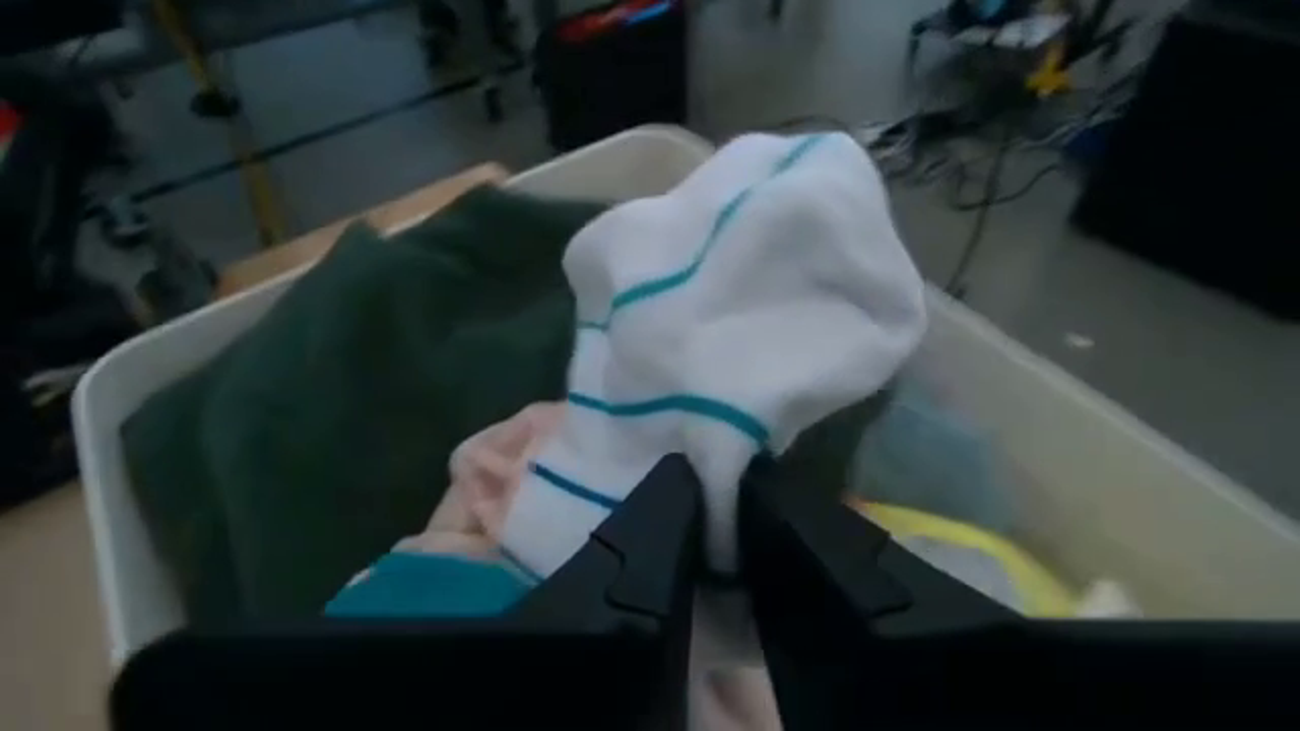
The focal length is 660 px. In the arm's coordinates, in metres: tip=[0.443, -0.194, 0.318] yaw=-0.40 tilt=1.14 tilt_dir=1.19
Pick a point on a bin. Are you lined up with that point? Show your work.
Bin: at (1134, 518)
Where the gripper would land if it went straight down: (716, 480)
Gap right in the picture ≈ 0.159 m
Gap up in the picture ≈ 0.065 m, after correcting for the viewing angle (in raw pixels, the point is below the landing spot)
Picture right, in the arm's axes = (cos(yaw), sin(yaw)) = (cos(-0.40), sin(-0.40)) = (0.921, -0.389)
Picture up, in the arm's axes = (-sin(yaw), cos(yaw)) = (0.389, 0.921)
Move = gap right × picture right + gap up × picture up = 0.159 × (0.921, -0.389) + 0.065 × (0.389, 0.921) = (0.172, -0.002) m
Target = tip + move = (0.443, -0.194) + (0.172, -0.002) = (0.615, -0.196) m
Distance to move = √(0.172² + (-0.002)²) = 0.172 m
Lined up (within 0.02 m)? 0.172 ≥ 0.02, so no
